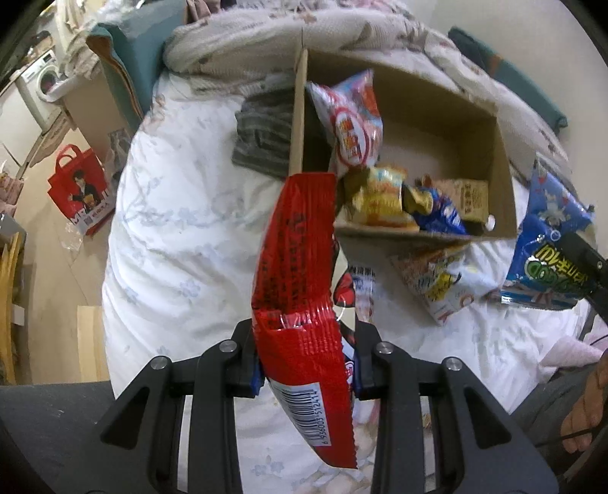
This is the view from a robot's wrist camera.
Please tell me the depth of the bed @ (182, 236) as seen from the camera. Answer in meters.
It's about 0.240 meters away.
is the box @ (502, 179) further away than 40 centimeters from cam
nope
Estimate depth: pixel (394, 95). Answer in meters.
Its depth is about 0.235 meters.
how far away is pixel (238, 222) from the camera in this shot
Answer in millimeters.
Looks like 258 millimeters.
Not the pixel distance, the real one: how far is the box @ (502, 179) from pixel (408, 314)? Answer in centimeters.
They're about 22.6 centimeters apart.
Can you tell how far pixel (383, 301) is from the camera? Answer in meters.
That's 0.240 meters.
